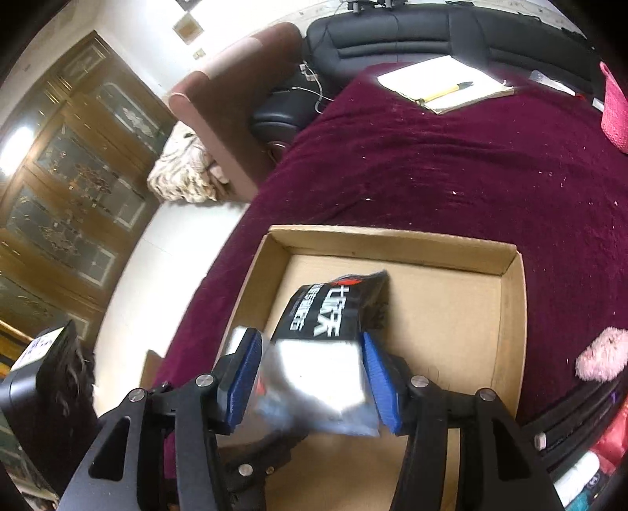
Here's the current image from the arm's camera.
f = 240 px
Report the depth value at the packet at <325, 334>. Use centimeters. 10.9
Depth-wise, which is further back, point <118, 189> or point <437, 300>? point <118, 189>
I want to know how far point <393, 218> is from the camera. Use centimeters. 21.4
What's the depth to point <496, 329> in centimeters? 13.5
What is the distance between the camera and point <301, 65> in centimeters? 101.7
